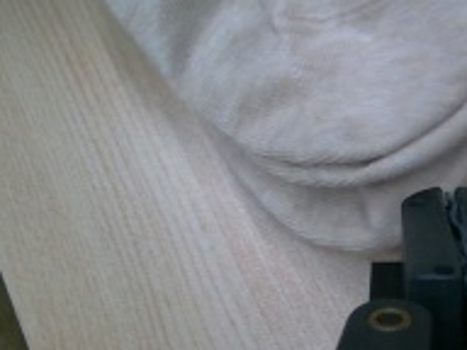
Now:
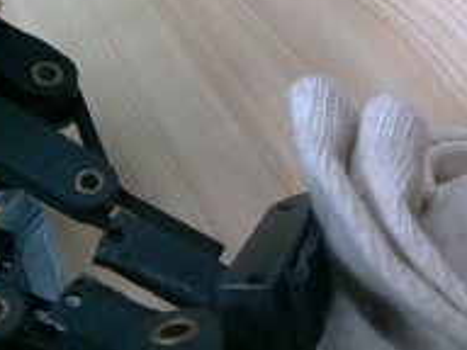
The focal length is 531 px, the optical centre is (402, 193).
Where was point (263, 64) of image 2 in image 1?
out of view
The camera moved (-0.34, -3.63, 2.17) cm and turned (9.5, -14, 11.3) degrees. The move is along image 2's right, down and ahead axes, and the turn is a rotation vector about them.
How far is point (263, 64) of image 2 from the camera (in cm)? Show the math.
In image 1: out of view, so can't triangulate
Depth by eye ≈ 16.9 cm
